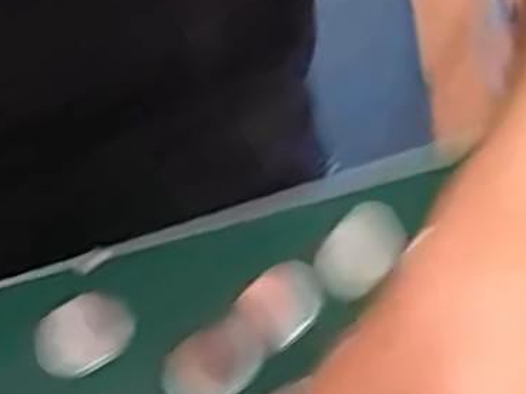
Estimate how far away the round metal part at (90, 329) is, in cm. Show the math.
Endpoints: (38, 363), (126, 307)
Actual size ≈ 4.3 cm
Size in the image = sqrt((126 - 38)^2 + (363 - 307)^2) = 104 px
Focal length ≈ 870 px
Depth = focal length * actual size / size in the image = 870 * 4.3 / 104 = 36.0 cm
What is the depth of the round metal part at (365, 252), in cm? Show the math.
Endpoints: (323, 287), (396, 215)
Actual size ≈ 4.3 cm
Size in the image = sqrt((396 - 323)^2 + (287 - 215)^2) = 103 px
Depth = focal length * actual size / size in the image = 870 * 4.3 / 103 = 36.3 cm
